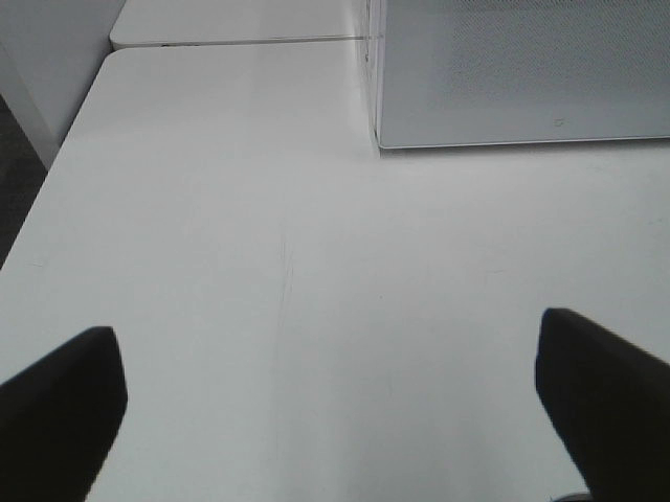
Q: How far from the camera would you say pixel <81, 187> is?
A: Roughly 52.7 centimetres.
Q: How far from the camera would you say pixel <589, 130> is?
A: Roughly 52.4 centimetres.
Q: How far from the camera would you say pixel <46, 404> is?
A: Roughly 9.1 centimetres.
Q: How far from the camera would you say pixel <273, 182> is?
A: Roughly 52.6 centimetres.
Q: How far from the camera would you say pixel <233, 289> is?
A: Roughly 44.3 centimetres.
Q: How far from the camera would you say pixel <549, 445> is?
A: Roughly 35.4 centimetres.
